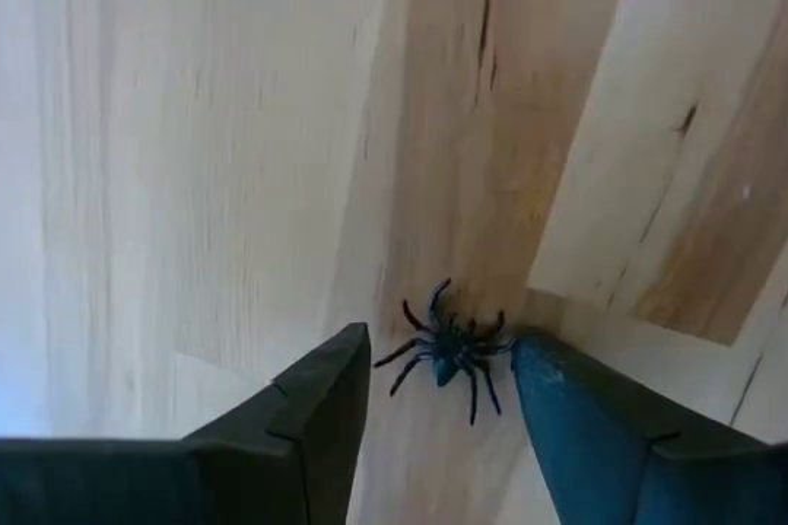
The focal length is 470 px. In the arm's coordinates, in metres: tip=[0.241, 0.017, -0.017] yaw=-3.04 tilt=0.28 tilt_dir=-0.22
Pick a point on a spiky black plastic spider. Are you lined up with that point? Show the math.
Spiky black plastic spider: at (447, 350)
Spot straight below the gripper: (451, 348)
Gap right in the picture ~ 0.000 m
Gap up in the picture ~ 0.001 m
Picture right, in the arm's axes = (cos(yaw), sin(yaw)) = (cos(-3.04), sin(-3.04)) = (-0.995, -0.101)
Picture up, in the arm's axes = (-sin(yaw), cos(yaw)) = (0.101, -0.995)
Move = gap right * picture right + gap up * picture up = 0.000 * (-0.995, -0.101) + 0.001 * (0.101, -0.995) = (0.000, -0.001) m
Target = tip + move = (0.241, 0.017) + (0.000, -0.001) = (0.241, 0.016) m
Length of the move = sqrt(0.000**2 + (-0.001)**2) = 0.001 m
Lined up (within 0.02 m)? 0.001 < 0.02, so yes
